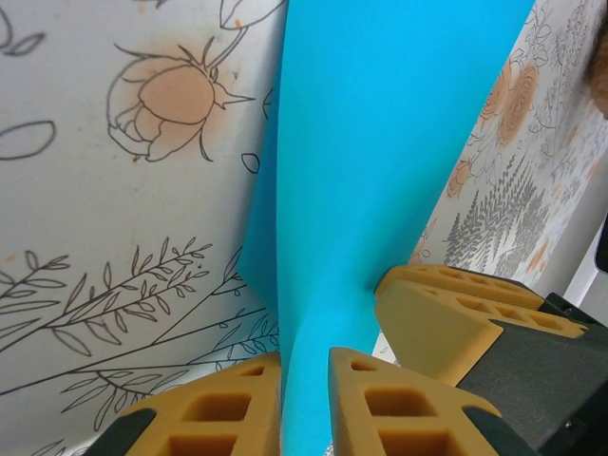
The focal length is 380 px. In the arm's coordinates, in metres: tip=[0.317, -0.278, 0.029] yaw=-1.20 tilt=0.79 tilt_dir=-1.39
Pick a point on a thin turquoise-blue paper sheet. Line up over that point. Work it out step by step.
Thin turquoise-blue paper sheet: pixel (383, 85)
Going straight down, the gripper lands at: (258, 326)
Error right in the picture ≈ 0.045 m
Error up in the picture ≈ 0.058 m
Picture right, in the arm's axes = (cos(yaw), sin(yaw)) = (cos(-1.20), sin(-1.20)) = (0.362, -0.932)
Picture up, in the arm's axes = (-sin(yaw), cos(yaw)) = (0.932, 0.362)
Move = error right × picture right + error up × picture up = 0.045 × (0.362, -0.932) + 0.058 × (0.932, 0.362) = (0.070, -0.021) m
New position = tip + move = (0.317, -0.278) + (0.070, -0.021) = (0.387, -0.299) m
Length of the move = √(0.070² + (-0.021)²) = 0.073 m
Lined up before moving (within 0.02 m)? 0.073 ≥ 0.02, so no
